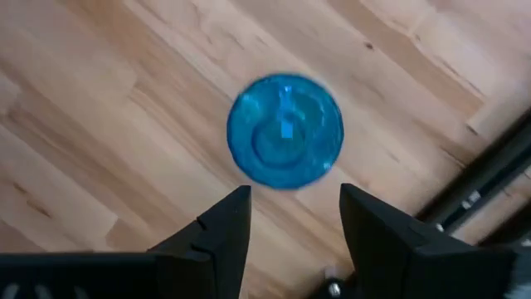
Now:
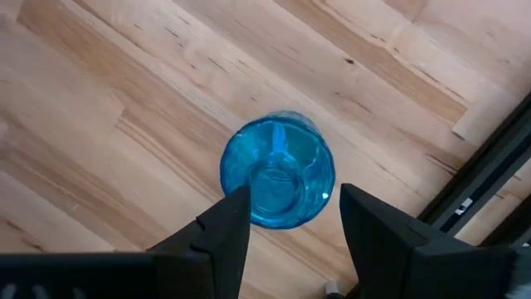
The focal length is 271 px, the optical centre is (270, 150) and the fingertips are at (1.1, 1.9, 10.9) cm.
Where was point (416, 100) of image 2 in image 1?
[433, 90]
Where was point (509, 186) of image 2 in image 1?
[518, 184]
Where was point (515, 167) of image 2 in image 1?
[525, 165]
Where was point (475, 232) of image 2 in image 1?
[479, 227]
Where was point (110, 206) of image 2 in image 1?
[117, 176]
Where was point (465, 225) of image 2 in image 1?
[469, 220]
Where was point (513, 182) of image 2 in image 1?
[522, 180]
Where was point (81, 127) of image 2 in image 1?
[94, 96]
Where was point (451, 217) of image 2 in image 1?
[457, 210]
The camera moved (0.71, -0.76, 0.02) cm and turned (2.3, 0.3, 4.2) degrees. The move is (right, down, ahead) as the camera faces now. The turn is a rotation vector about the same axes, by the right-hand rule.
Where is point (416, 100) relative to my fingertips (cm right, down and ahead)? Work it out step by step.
In image 1: (433, 90)
Lens distortion: small
With the camera's turn undone = (433, 90) rotated by (-2.3, -0.3, -4.2) degrees = (425, 90)
Parallax in y = 90 - 100 = -10 px
Pixels from centre = 90 - 150 = -60 px
Depth = (focal length × move down - pixels from centre × move ahead) / parallax = (271 × (-0.76) - (-60) × 0.02) / (-10) = (-205.96 - (-1.2)) / (-10) = -204.76 / (-10) = 20.5 cm
Right of the camera ≈ 11.2 cm
Down from the camera ≈ -3.8 cm
From the fingertips = (right, down, depth) - fingertips = (11.2, -3.8, 20.5) - (1.1, 1.9, 10.9) = (10.1, -5.7, 9.6) cm
Between the fingers? no
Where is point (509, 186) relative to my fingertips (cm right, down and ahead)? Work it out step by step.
In image 1: (518, 184)
Lens distortion: small, but the shift is too small to rely on once the turn is undone
Depth ≈ 20.5 cm
Right of the camera ≈ 18.4 cm
Down from the camera ≈ 2.8 cm
From the fingertips = (right, down, depth) - fingertips = (18.4, 2.8, 20.5) - (1.1, 1.9, 10.9) = (17.3, 0.9, 9.6) cm
Between the fingers? no
